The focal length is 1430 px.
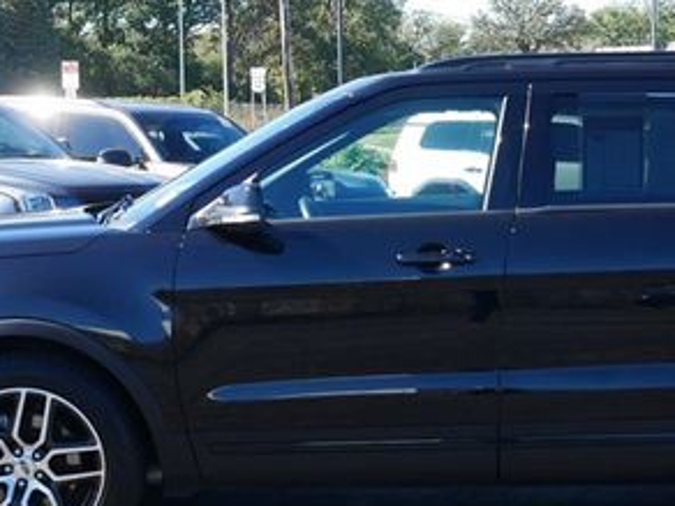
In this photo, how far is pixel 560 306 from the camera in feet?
16.5

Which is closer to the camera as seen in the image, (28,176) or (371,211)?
(371,211)

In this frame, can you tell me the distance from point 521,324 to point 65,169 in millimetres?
6574

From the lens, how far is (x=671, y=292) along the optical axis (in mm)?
4993

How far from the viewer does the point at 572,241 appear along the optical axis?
5044 millimetres

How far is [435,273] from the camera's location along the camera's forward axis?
5055 mm

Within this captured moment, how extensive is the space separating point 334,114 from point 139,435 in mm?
1370

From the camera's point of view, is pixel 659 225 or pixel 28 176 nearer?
pixel 659 225

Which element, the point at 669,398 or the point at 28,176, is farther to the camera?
the point at 28,176

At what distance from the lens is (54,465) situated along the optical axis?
531 centimetres

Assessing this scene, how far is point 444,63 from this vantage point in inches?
216

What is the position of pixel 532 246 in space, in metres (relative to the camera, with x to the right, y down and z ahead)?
(0.69, -0.02, 5.04)

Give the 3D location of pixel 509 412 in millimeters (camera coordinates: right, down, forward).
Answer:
(612, 569, 5052)

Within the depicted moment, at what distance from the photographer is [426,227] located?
201 inches

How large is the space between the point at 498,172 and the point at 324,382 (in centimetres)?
99

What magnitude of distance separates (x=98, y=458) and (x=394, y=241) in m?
1.33

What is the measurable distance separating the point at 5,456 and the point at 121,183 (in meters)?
5.68

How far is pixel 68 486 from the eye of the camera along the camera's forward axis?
17.5 ft

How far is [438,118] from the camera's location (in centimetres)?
540

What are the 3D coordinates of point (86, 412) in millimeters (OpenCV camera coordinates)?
(-889, 570, 5225)

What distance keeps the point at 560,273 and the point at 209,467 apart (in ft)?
4.74
